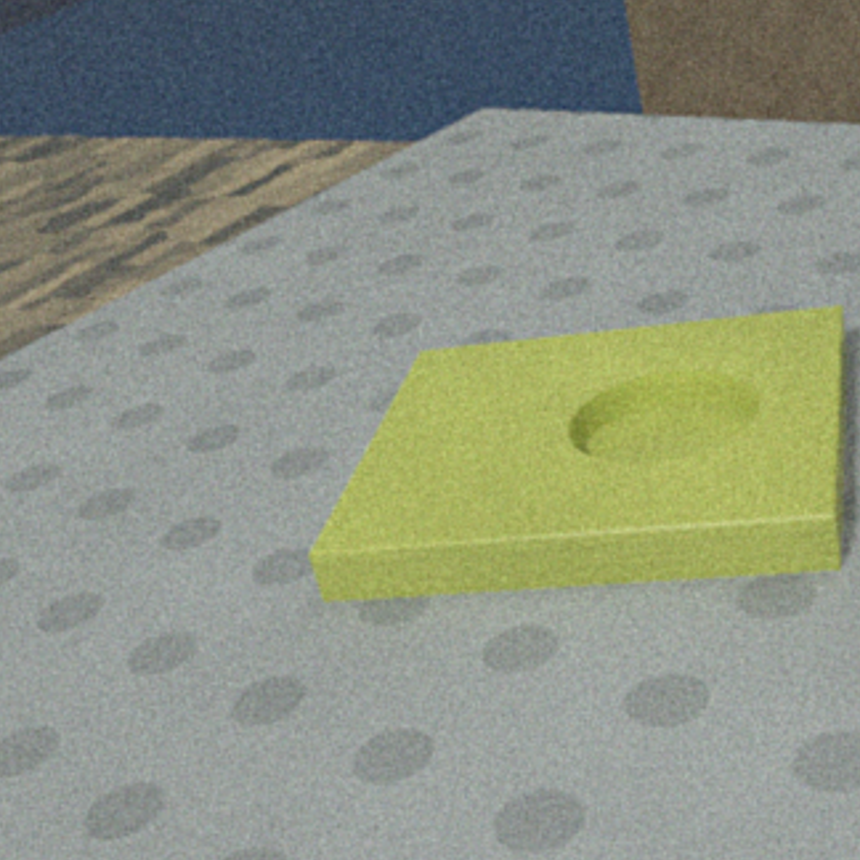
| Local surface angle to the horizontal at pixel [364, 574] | 90° |
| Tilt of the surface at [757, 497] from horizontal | 0° |
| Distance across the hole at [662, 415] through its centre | 0.04 meters |
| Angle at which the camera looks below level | 26° |
